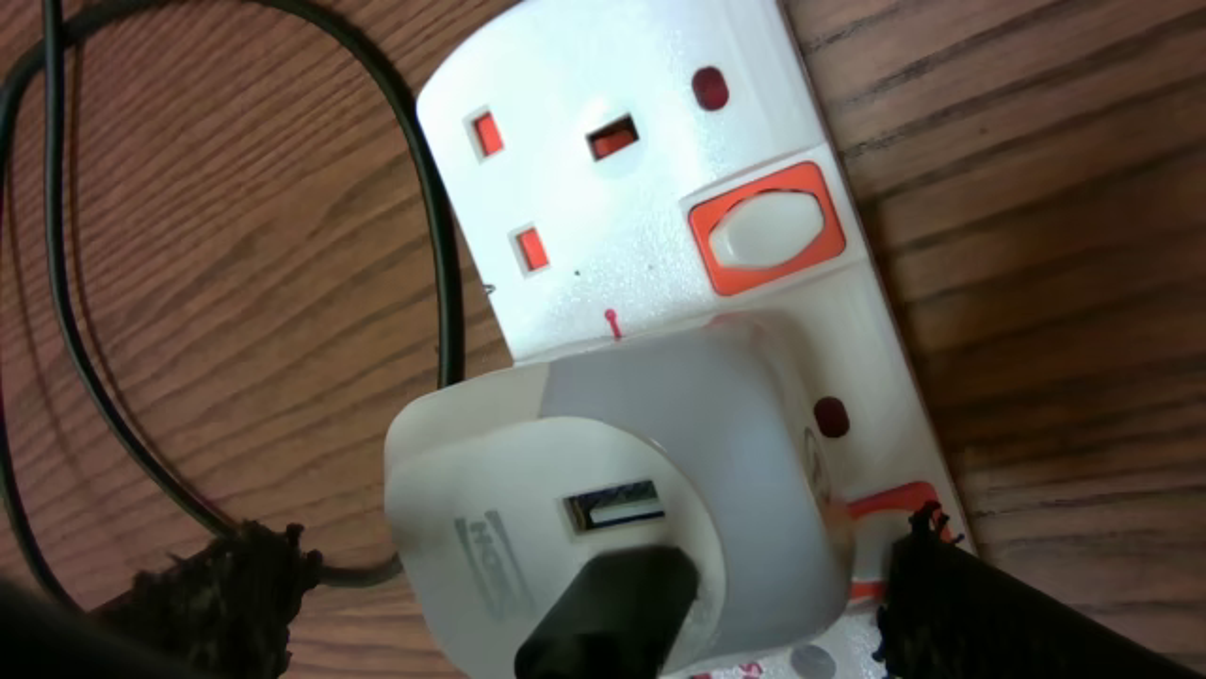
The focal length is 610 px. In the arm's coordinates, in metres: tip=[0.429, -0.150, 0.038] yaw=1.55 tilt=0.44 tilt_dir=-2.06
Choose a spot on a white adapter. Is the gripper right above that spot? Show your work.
White adapter: at (634, 444)
Going straight down, the gripper lands at: (596, 561)
Offset right in the picture ≈ 0.010 m
Offset up in the picture ≈ 0.026 m
Picture right, in the arm's axes = (cos(yaw), sin(yaw)) = (cos(1.55), sin(1.55)) = (0.021, 1.000)
Picture up, in the arm's axes = (-sin(yaw), cos(yaw)) = (-1.000, 0.021)
Move = offset right · picture right + offset up · picture up = 0.010 · (0.021, 1.000) + 0.026 · (-1.000, 0.021) = (-0.026, 0.011) m
New position = tip + move = (0.429, -0.150) + (-0.026, 0.011) = (0.403, -0.139) m
Length of the move = √((-0.026)² + 0.011²) = 0.028 m
Lined up (within 0.02 m)? 0.028 ≥ 0.02, so no
